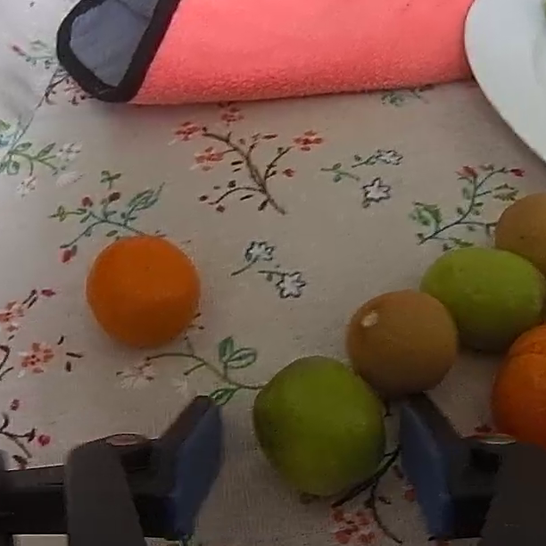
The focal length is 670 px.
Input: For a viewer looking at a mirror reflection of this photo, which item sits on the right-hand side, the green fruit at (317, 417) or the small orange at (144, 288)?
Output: the small orange
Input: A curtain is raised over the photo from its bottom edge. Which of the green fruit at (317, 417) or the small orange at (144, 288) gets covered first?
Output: the green fruit
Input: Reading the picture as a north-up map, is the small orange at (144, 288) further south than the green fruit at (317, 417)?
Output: no
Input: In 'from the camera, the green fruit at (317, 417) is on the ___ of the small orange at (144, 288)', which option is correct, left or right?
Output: right
